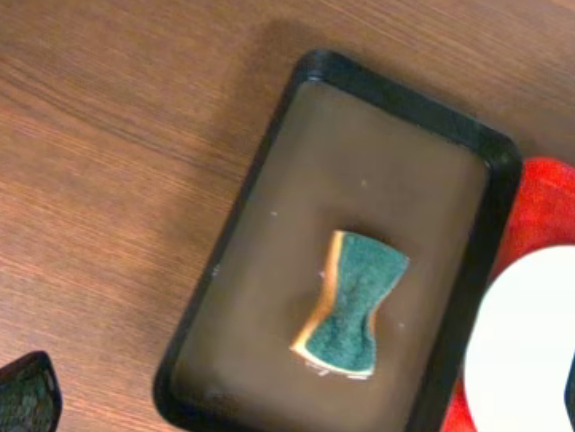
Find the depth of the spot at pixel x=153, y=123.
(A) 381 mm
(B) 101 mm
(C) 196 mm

A

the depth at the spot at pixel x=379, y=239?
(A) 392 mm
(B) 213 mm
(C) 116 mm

A

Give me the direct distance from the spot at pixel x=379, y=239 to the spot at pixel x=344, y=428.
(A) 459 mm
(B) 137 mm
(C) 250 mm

B

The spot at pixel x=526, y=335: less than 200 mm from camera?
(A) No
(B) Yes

A

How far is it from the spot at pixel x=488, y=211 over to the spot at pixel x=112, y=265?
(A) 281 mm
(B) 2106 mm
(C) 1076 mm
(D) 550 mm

A

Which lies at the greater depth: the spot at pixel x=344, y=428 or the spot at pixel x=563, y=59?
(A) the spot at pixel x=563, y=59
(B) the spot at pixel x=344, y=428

A

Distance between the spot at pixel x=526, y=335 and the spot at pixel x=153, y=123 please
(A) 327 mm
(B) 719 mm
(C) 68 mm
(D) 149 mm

A

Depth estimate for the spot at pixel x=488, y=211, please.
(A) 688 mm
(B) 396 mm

B

